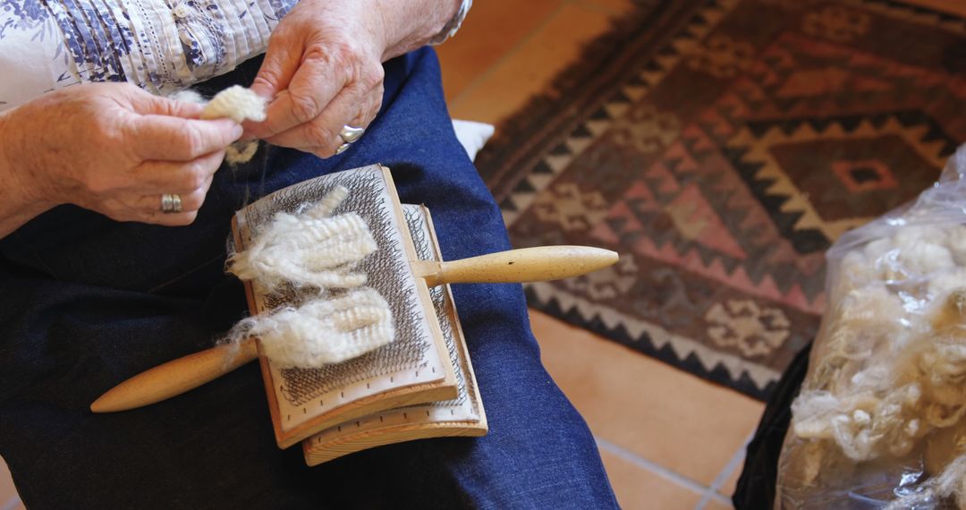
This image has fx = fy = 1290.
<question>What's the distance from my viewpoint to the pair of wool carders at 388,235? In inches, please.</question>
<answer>around 37.5in</answer>
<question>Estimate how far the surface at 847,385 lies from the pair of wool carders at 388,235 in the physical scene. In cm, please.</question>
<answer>around 39.5cm</answer>
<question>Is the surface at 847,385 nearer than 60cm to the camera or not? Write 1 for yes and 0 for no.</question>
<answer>0</answer>
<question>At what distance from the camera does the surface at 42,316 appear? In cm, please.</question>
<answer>around 95.6cm</answer>
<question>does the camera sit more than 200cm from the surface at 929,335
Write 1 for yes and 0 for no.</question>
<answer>0</answer>
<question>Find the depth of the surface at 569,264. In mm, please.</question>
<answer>around 975mm</answer>
